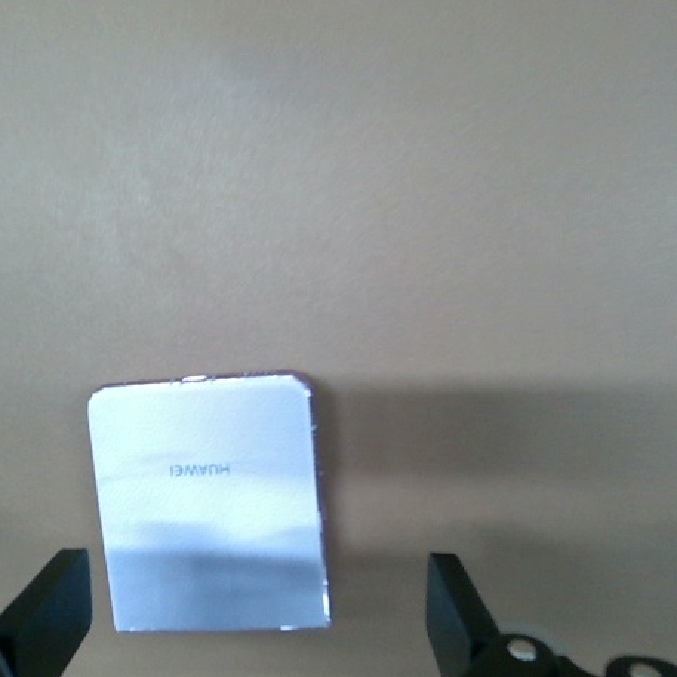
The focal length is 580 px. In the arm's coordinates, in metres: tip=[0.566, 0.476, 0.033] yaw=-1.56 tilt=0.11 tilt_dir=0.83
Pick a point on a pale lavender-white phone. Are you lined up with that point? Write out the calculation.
Pale lavender-white phone: at (211, 498)
Where the gripper would land: (272, 538)
Offset right in the image: about -0.020 m
Offset up in the image: about 0.013 m
Image right, in the arm's axes = (cos(yaw), sin(yaw)) = (cos(-1.56), sin(-1.56)) = (0.011, -1.000)
Image up, in the arm's axes = (-sin(yaw), cos(yaw)) = (1.000, 0.011)
Move = offset right * image right + offset up * image up = -0.020 * (0.011, -1.000) + 0.013 * (1.000, 0.011) = (0.013, 0.020) m
Goal = tip + move = (0.566, 0.476) + (0.013, 0.020) = (0.579, 0.496) m
Length of the move = sqrt(0.013^2 + 0.020^2) = 0.024 m
Lined up (within 0.02 m)? 0.024 >= 0.02, so no
